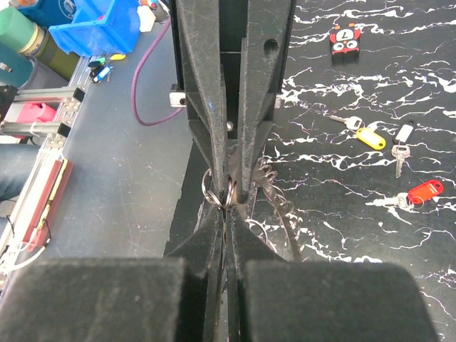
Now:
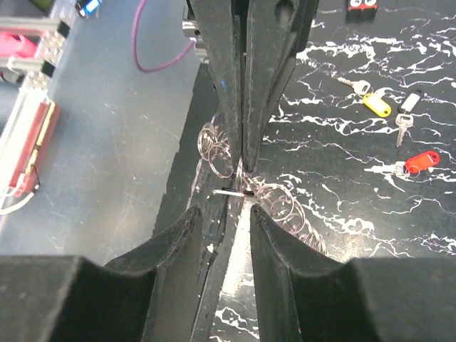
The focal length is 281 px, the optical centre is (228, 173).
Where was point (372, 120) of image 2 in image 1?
[368, 154]
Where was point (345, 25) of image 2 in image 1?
[331, 67]
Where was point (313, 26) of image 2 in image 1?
[302, 71]
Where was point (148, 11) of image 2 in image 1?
[152, 72]
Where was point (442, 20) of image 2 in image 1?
[423, 55]
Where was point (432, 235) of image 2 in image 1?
[449, 270]
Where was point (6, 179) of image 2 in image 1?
[20, 235]
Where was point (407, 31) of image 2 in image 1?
[391, 68]
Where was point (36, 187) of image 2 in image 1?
[47, 240]
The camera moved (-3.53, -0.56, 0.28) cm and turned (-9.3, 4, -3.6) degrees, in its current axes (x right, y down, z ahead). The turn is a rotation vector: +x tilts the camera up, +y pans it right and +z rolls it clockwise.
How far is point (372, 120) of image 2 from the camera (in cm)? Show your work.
Same point in image 1: (368, 154)
Lens distortion: small
Corrected for the turn = (368, 154) rotated by (9.3, -4, 3.6) degrees = (349, 117)
Parallax in x = 349 − 372 = -23 px
Pixels from centre = 349 − 228 = 121 px
Depth = (focal length × move right − pixels from centre × move ahead) / parallax = (281 × (-3.53) − 121 × 0.28) / (-23) = (-991.93 − 33.88) / (-23) = -1025.81 / (-23) = 44.6 cm
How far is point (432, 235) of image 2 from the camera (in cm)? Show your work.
Same point in image 1: (449, 270)
Lens distortion: small
Corrected for the turn = (449, 270) rotated by (9.3, -4, 3.6) degrees = (406, 230)
Parallax in x = 406 − 432 = -26 px
Pixels from centre = 406 − 228 = 178 px
Depth = (focal length × move right − pixels from centre × move ahead) / parallax = (281 × (-3.53) − 178 × 0.28) / (-26) = (-991.93 − 49.84) / (-26) = -1041.77 / (-26) = 40.1 cm
